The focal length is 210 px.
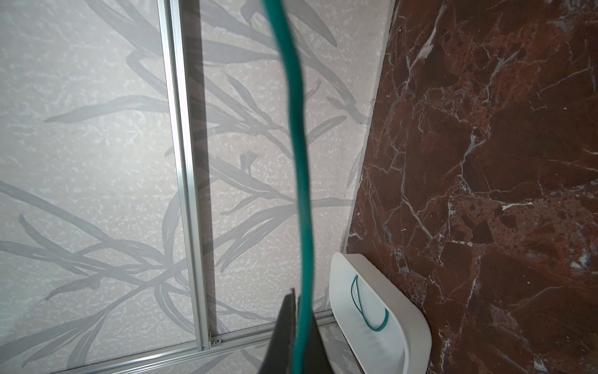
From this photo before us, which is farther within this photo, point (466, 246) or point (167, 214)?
point (167, 214)

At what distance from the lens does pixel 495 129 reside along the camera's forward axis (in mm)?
248

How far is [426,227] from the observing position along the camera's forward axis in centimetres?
33.9

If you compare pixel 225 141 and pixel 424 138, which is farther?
pixel 225 141

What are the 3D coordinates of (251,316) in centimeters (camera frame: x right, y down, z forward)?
(-13.8, 36.3, 62.7)

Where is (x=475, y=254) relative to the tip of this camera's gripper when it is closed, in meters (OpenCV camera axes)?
(0.231, 0.032, 0.178)

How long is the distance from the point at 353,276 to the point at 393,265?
5.52 inches

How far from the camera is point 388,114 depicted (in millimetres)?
413

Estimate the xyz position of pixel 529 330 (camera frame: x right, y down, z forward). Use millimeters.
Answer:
(249, 145, 225)

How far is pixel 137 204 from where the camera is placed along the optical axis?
1.410 ft

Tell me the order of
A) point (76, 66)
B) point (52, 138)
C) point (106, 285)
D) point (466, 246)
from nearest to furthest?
point (466, 246)
point (76, 66)
point (52, 138)
point (106, 285)

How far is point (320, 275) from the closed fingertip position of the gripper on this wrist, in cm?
59.9

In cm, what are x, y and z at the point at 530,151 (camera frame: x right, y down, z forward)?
(24.4, -3.5, 22.0)

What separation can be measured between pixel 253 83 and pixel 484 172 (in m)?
0.395

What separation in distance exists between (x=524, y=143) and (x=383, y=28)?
0.349 m

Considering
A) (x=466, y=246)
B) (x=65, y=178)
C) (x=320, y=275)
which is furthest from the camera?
(x=320, y=275)

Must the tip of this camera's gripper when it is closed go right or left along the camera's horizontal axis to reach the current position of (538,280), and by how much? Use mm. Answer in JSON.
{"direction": "right", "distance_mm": 249}

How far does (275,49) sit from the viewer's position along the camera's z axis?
0.403 meters

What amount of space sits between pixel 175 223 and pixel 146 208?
0.063m

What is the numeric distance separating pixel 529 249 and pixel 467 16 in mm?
277

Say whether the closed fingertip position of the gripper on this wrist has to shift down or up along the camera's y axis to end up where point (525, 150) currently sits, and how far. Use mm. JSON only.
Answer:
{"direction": "up", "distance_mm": 87}

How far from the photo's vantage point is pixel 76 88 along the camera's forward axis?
0.342 m

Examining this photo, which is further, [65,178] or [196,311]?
[196,311]

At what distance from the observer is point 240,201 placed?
0.491 meters

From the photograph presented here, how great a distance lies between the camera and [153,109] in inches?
15.00

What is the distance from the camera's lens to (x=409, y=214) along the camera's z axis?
0.372 metres

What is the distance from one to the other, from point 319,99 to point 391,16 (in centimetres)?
19.5
